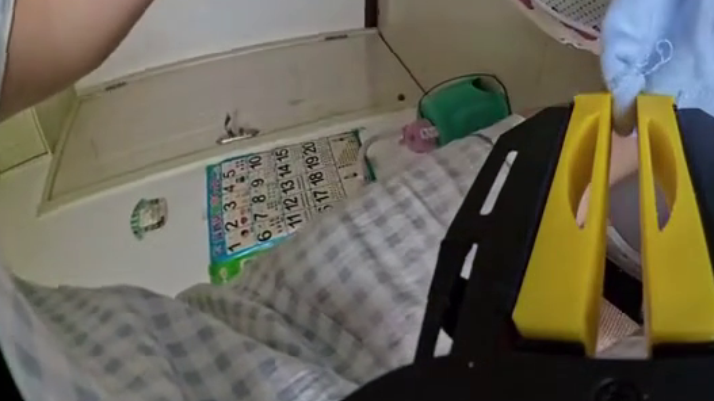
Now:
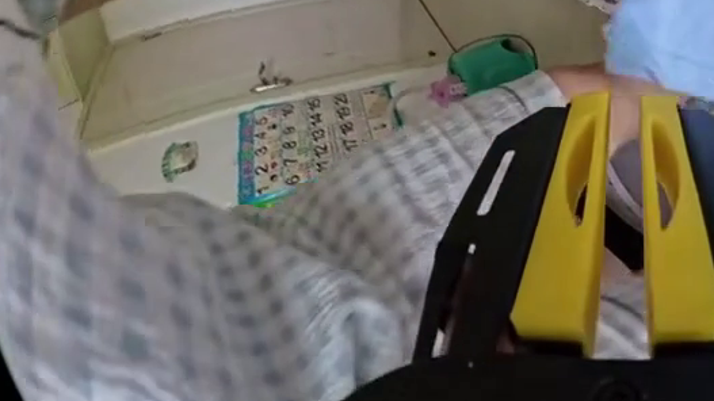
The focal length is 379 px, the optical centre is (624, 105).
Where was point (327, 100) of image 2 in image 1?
[295, 150]
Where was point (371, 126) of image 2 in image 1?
[342, 176]
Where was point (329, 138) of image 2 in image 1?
[299, 190]
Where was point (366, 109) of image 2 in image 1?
[335, 157]
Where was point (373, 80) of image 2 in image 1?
[342, 127]
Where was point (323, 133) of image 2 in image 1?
[292, 185]
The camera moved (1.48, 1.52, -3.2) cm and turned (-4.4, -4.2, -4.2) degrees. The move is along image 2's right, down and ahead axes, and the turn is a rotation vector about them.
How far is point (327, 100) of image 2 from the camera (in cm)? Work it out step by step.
Match in image 1: (295, 150)
Lens distortion: too large to triangulate
Estimated depth ≈ 126.5 cm
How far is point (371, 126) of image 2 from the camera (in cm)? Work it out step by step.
Match in image 1: (342, 176)
Lens distortion: too large to triangulate
Estimated depth ≈ 127.5 cm
